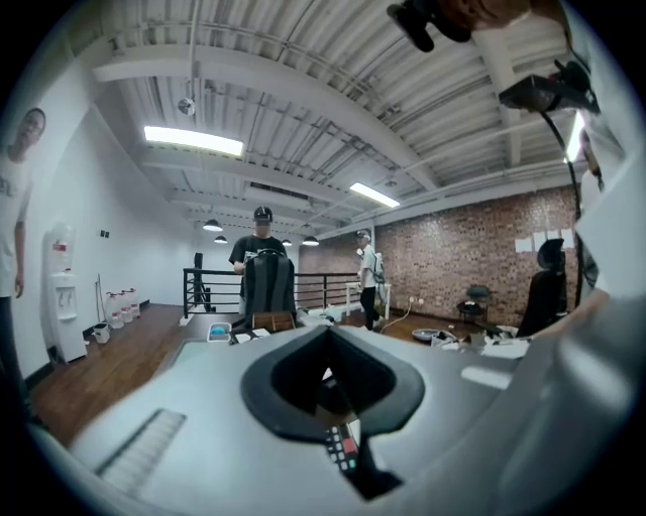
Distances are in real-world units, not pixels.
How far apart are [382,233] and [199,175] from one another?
15.122 feet

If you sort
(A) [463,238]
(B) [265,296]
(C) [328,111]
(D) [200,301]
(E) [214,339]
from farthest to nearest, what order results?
(D) [200,301] → (A) [463,238] → (C) [328,111] → (B) [265,296] → (E) [214,339]

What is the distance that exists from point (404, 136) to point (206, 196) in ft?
14.593

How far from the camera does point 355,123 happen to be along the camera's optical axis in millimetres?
1279

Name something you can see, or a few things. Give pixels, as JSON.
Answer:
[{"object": "calculator", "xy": [343, 449]}]

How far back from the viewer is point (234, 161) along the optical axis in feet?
7.164

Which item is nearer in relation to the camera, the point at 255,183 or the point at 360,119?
the point at 360,119

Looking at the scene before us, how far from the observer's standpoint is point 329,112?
3.802 feet

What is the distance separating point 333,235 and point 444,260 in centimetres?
345.9

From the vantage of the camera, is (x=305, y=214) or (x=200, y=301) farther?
(x=305, y=214)

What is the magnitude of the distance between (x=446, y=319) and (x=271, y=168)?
4.522 m

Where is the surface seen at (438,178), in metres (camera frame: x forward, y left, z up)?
(2.479, -2.380, 1.512)

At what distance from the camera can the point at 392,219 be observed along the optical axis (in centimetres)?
372.1

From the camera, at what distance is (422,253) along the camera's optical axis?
3.025 metres

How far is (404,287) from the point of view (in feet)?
10.914

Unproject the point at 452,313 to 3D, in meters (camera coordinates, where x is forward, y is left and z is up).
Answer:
(2.329, -2.570, -1.212)

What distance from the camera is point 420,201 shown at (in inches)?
117.55

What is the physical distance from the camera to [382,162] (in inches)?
90.80
